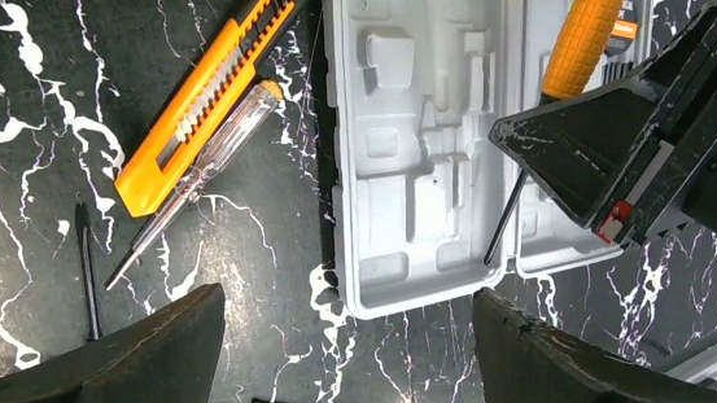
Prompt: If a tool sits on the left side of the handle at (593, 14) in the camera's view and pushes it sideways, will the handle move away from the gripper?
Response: yes

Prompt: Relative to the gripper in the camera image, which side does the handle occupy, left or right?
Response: right

